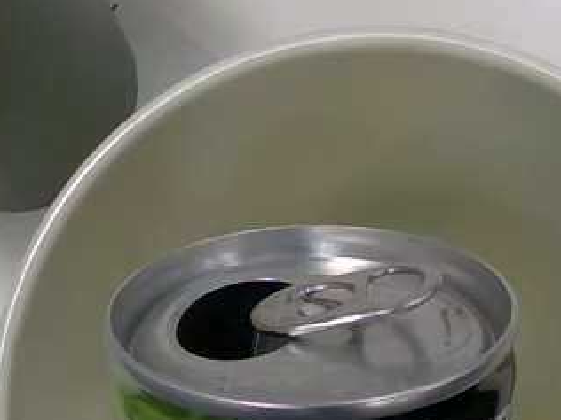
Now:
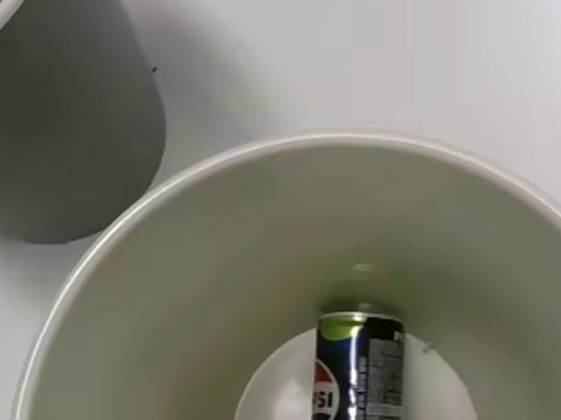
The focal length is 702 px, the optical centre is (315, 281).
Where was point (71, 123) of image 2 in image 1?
[22, 69]
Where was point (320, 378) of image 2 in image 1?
hidden
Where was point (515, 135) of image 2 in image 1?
[518, 37]
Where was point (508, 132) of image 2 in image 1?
[510, 33]
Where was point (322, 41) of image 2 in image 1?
out of view
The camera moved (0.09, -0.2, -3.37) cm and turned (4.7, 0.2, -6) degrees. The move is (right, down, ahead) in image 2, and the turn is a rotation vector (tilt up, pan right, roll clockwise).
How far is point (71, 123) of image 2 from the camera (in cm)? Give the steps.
Same point in image 1: (22, 69)
Lens distortion: small
Corrected for the turn = (22, 69) rotated by (-4.7, -0.2, 6) degrees = (46, 101)
Parallax in x = 46 - 71 = -25 px
Pixels from centre = 46 - 315 = -269 px
Depth = (focal length * move right - pixels from centre * move ahead) / parallax = (702 * 0.09 - (-269) * (-3.37)) / (-25) = (63.18 - 906.53) / (-25) = -843.35 / (-25) = 33.7 cm
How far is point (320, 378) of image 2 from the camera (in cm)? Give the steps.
Same point in image 1: hidden, so can't triangulate
Depth: about 38.0 cm
